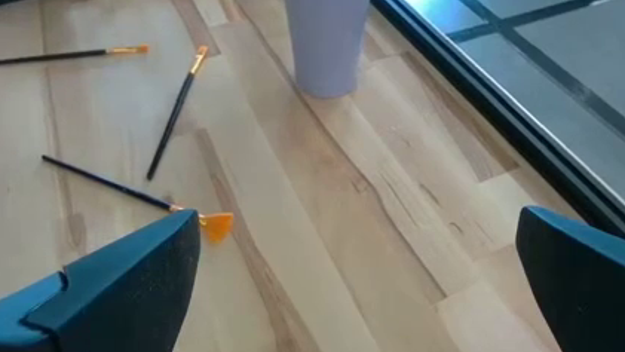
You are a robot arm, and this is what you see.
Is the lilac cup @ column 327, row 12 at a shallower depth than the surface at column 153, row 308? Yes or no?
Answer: No
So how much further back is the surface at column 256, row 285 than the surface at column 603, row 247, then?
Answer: 24.6 cm more distance.
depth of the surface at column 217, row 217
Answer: Close to 35.6 cm.
